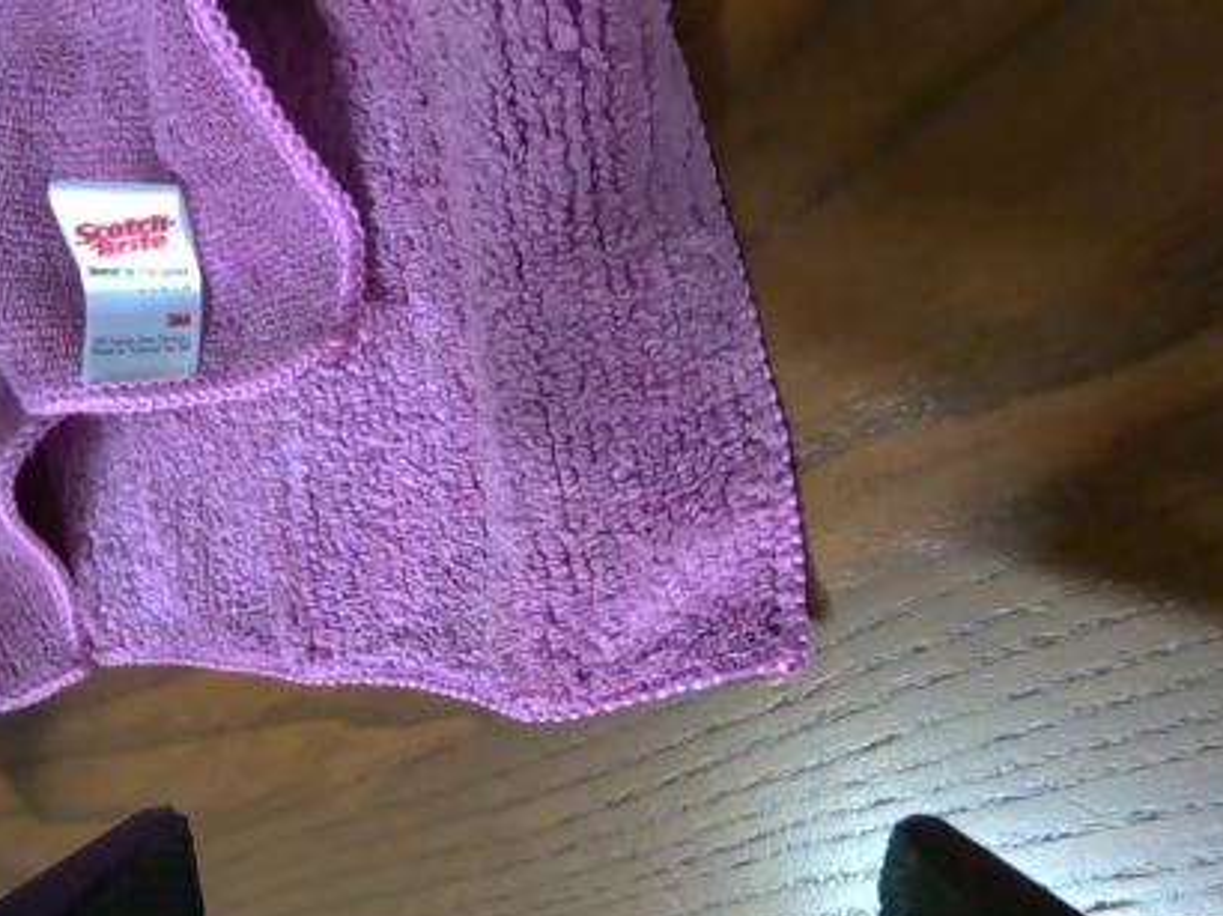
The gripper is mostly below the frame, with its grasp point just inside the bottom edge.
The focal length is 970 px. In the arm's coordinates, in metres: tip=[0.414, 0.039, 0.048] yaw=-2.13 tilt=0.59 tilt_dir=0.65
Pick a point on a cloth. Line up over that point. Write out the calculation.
Cloth: at (451, 496)
Spot straight below the gripper: (740, 694)
Gap right in the picture ≈ -0.051 m
Gap up in the picture ≈ 0.023 m
Picture right, in the arm's axes = (cos(yaw), sin(yaw)) = (cos(-2.13), sin(-2.13)) = (-0.531, -0.848)
Picture up, in the arm's axes = (-sin(yaw), cos(yaw)) = (0.848, -0.531)
Move = gap right × picture right + gap up × picture up = -0.051 × (-0.531, -0.848) + 0.023 × (0.848, -0.531) = (0.047, 0.031) m
New position = tip + move = (0.414, 0.039) + (0.047, 0.031) = (0.461, 0.070) m
Distance to move = √(0.047² + 0.031²) = 0.056 m
Lined up to begin with (within 0.02 m)? 0.056 ≥ 0.02, so no
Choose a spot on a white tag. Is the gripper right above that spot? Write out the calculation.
White tag: at (126, 219)
Spot straight below the gripper: (740, 694)
Gap right in the picture ≈ -0.101 m
Gap up in the picture ≈ 0.069 m
Picture right, in the arm's axes = (cos(yaw), sin(yaw)) = (cos(-2.13), sin(-2.13)) = (-0.531, -0.848)
Picture up, in the arm's axes = (-sin(yaw), cos(yaw)) = (0.848, -0.531)
Move = gap right × picture right + gap up × picture up = -0.101 × (-0.531, -0.848) + 0.069 × (0.848, -0.531) = (0.112, 0.049) m
New position = tip + move = (0.414, 0.039) + (0.112, 0.049) = (0.526, 0.088) m
Distance to move = √(0.112² + 0.049²) = 0.122 m
Lined up (within 0.02 m)? 0.122 ≥ 0.02, so no
